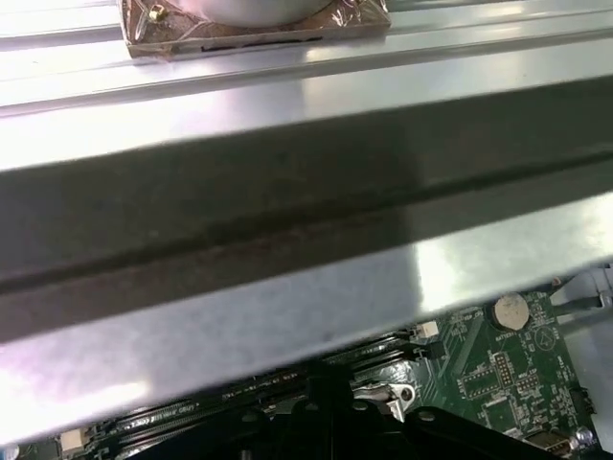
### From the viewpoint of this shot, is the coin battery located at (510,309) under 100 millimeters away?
no

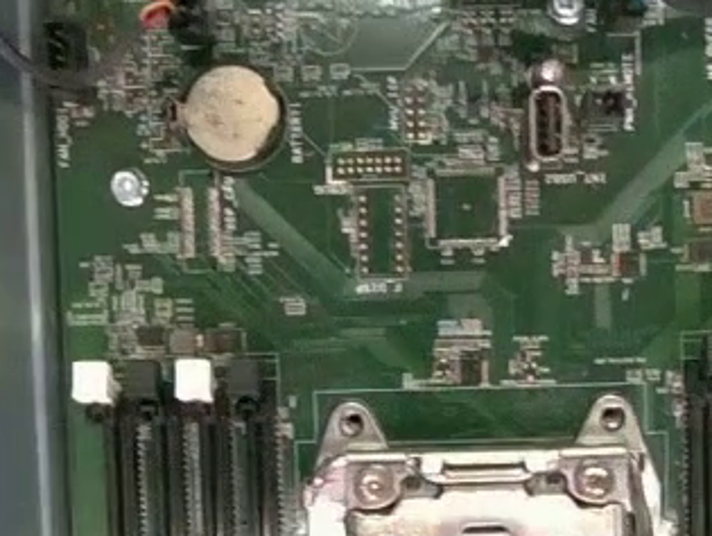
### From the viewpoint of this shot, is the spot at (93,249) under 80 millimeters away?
no

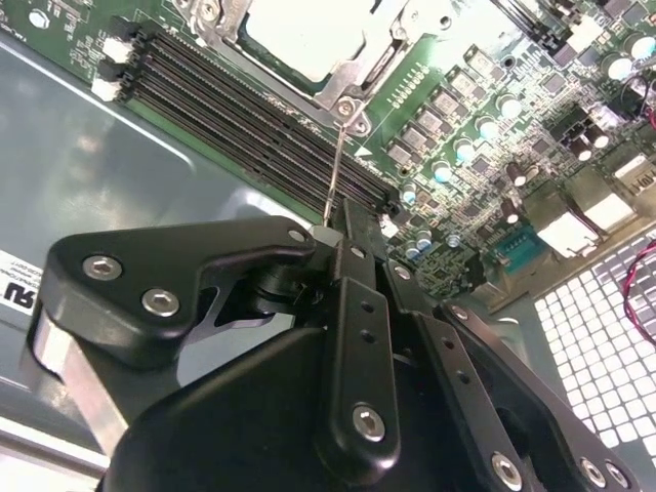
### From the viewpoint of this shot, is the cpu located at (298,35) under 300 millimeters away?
yes

